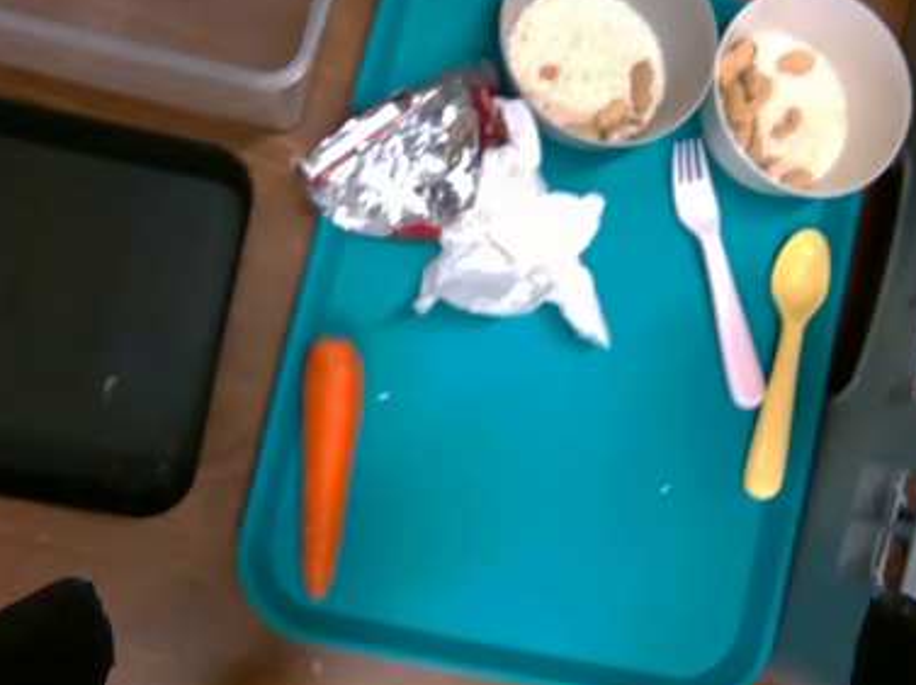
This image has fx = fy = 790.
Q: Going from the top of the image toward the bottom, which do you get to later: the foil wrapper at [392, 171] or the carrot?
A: the carrot
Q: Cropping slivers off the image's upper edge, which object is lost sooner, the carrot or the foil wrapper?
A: the foil wrapper
